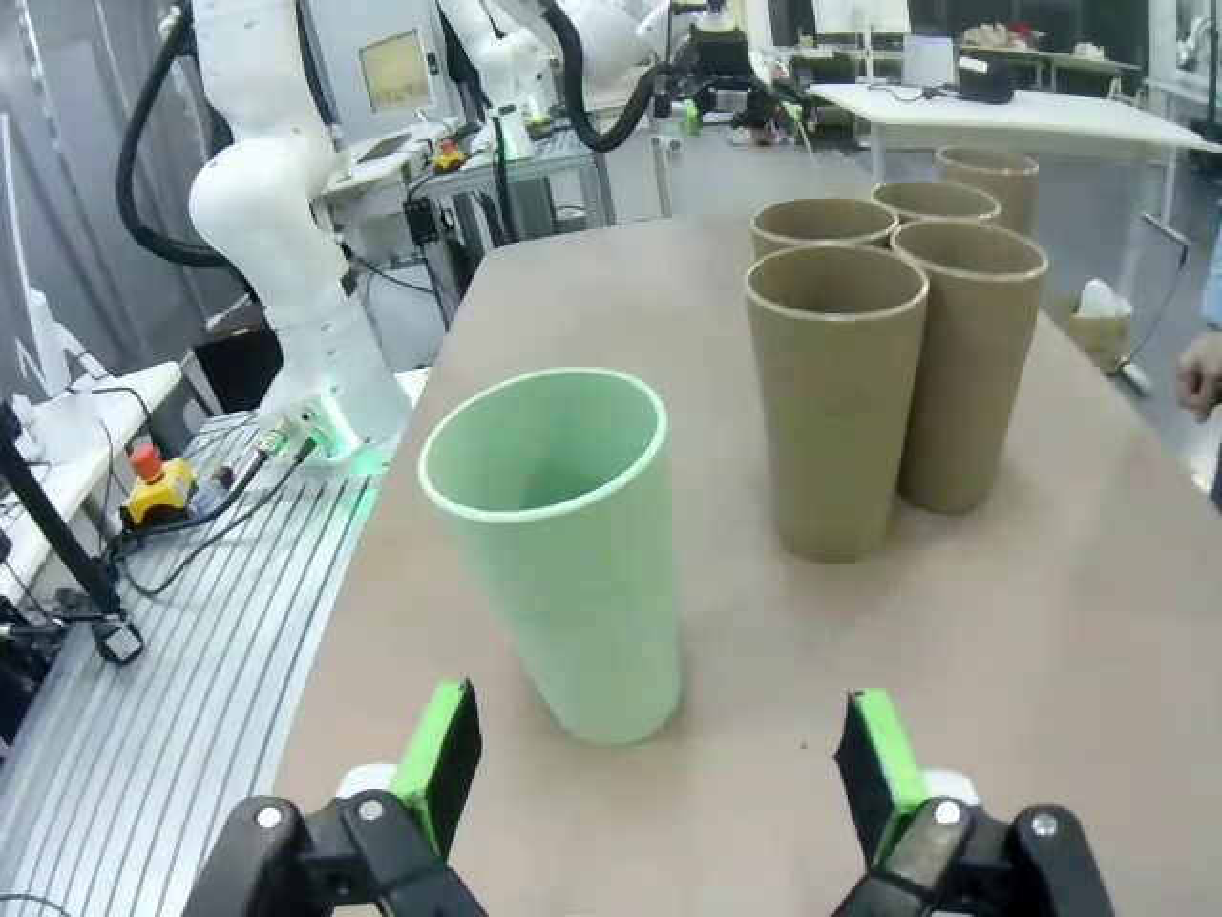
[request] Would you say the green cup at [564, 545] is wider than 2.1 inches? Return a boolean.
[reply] true
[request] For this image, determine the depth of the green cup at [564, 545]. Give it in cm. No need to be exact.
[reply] 21 centimeters or so.
